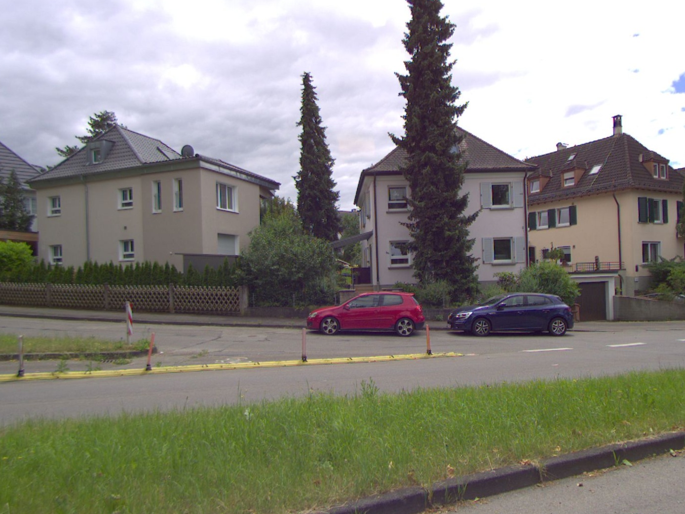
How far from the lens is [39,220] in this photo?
3012cm

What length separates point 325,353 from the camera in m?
10.5

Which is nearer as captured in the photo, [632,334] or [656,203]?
[632,334]

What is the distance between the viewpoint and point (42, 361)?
9801 mm

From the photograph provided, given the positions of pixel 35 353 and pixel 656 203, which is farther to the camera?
pixel 656 203

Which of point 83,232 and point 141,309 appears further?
point 83,232

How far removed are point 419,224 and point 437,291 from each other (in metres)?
3.59

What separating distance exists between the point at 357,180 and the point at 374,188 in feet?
10.8

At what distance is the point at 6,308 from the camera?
21373mm

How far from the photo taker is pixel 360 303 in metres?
16.6

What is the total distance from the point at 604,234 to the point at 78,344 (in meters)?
32.5

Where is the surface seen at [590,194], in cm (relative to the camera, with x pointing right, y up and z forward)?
(1739, 418, 3366)

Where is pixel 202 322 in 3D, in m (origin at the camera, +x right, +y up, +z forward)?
(-5.23, -2.34, 18.20)

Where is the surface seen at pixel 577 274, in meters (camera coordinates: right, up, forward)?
(12.70, -0.90, 25.95)

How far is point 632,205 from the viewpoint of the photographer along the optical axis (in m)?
31.9

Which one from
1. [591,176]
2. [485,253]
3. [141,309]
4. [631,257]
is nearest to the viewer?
[141,309]

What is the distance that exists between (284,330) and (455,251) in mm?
9621

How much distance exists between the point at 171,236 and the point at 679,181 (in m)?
30.2

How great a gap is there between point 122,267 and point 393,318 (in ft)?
44.2

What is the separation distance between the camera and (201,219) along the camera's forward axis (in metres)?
26.1

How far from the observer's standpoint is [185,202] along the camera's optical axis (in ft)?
86.0

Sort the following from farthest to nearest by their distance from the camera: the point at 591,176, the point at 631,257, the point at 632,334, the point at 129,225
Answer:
the point at 591,176 > the point at 631,257 > the point at 129,225 > the point at 632,334

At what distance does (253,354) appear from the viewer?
1090cm
